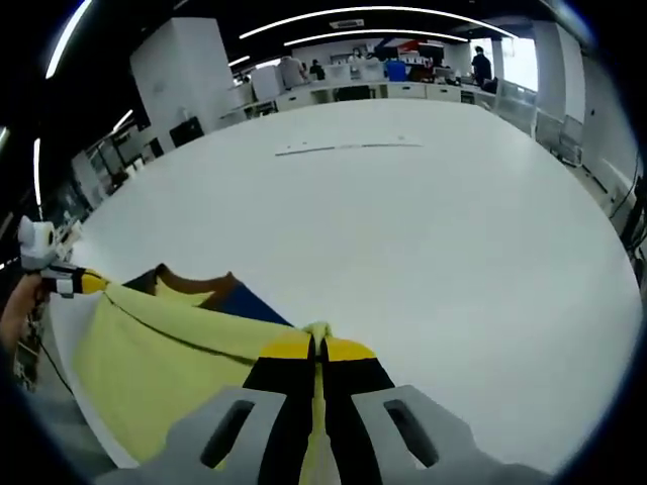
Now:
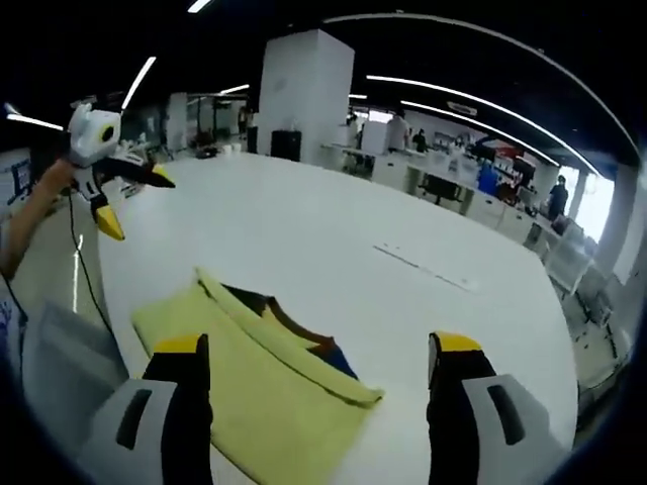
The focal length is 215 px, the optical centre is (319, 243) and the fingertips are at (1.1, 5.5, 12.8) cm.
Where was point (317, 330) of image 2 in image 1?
[211, 275]
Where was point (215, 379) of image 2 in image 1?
[125, 393]
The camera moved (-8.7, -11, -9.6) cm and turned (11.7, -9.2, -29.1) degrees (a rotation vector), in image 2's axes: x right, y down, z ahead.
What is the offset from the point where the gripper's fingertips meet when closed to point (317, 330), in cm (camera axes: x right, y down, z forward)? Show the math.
Same point in image 1: (211, 275)
Lens distortion: too large to triangulate
Estimated depth ≈ 30.6 cm
Right of the camera ≈ -0.3 cm
Down from the camera ≈ 13.3 cm
Offset = (right, down, depth) - fingertips = (-0.3, 13.3, 30.6) - (1.1, 5.5, 12.8) = (-1.4, 7.8, 17.8) cm
Would closing now pinch that exact spot? no
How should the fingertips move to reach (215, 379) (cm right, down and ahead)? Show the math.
Same point in image 1: (125, 393)
Lens distortion: too large to triangulate
Estimated depth ≈ 20.5 cm
Right of the camera ≈ -13.0 cm
Down from the camera ≈ 17.0 cm
Offset = (right, down, depth) - fingertips = (-13.0, 17.0, 20.5) - (1.1, 5.5, 12.8) = (-14.1, 11.5, 7.7) cm
Would closing now pinch that exact spot? no
